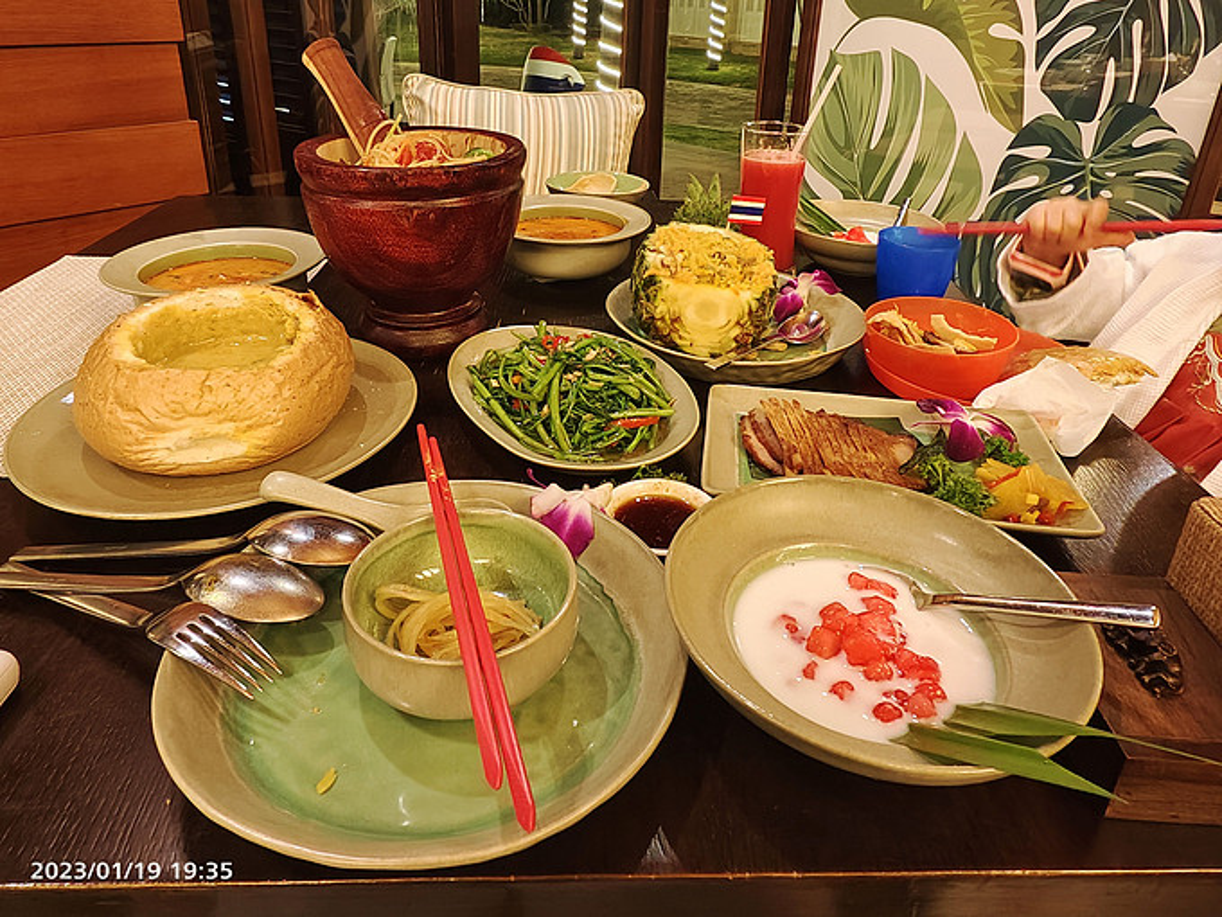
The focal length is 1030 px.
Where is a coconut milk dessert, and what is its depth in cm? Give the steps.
Position in the image: (858, 649)
Opposite edges: (734, 610), (994, 693)
Apparent size = √((994 − 734)² + (693 − 610)²) = 273 px
Physical size ≈ 14.5 cm
Distance from the camera = focal length × physical size / apparent size = 1030 × 14.5 / 273 = 54.7 cm
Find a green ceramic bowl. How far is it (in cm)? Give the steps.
Position in the image: (894, 545)
Opposite edges: (671, 545), (1102, 667)
Apparent size = √((1102 − 671)² + (667 − 545)²) = 448 px
Physical size ≈ 25.4 cm
Distance from the camera = focal length × physical size / apparent size = 1030 × 25.4 / 448 = 58.4 cm
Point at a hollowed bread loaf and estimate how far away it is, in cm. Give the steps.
Position in the image: (212, 382)
Opposite edges: (72, 410), (349, 349)
Apparent size = √((349 − 72)² + (410 − 349)²) = 284 px
Physical size ≈ 18.5 cm
Distance from the camera = focal length × physical size / apparent size = 1030 × 18.5 / 284 = 67.1 cm
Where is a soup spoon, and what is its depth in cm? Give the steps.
Position in the image: (261, 536)
Opposite edges: (9, 558), (372, 536)
Apparent size = √((372 − 9)² + (558 − 536)²) = 364 px
Physical size ≈ 20.9 cm
Distance from the camera = focal length × physical size / apparent size = 1030 × 20.9 / 364 = 59.1 cm
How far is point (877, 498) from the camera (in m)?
0.630
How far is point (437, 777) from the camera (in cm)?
48.1
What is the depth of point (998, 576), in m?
0.584
